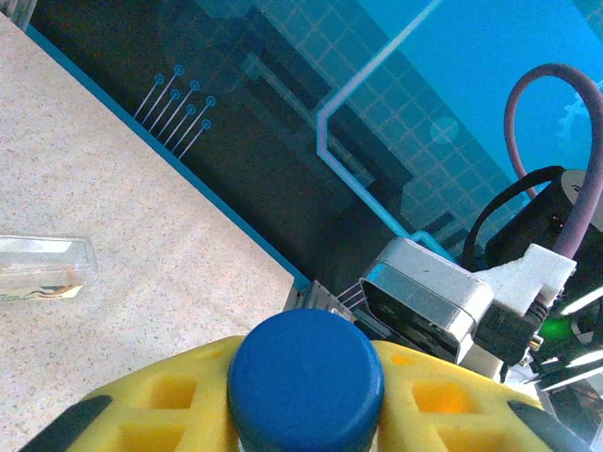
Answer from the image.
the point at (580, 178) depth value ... 18.7 centimeters
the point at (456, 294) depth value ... 12.2 centimeters
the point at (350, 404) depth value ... 6.5 centimeters
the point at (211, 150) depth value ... 68.5 centimeters
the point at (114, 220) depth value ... 51.1 centimeters
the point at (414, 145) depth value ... 60.4 centimeters
